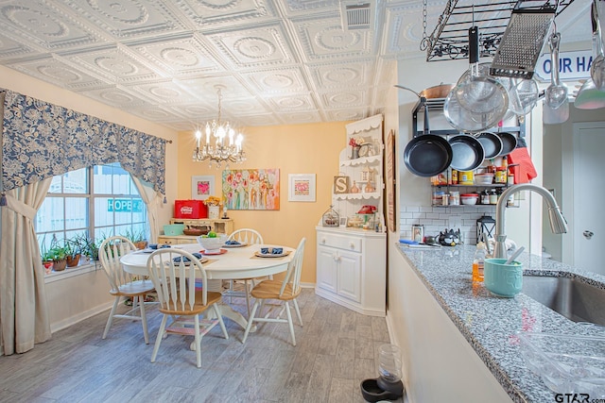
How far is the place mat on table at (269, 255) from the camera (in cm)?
264.1
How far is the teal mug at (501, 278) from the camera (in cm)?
94.0
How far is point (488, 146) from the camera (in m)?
2.004
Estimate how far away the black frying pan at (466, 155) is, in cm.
199.2
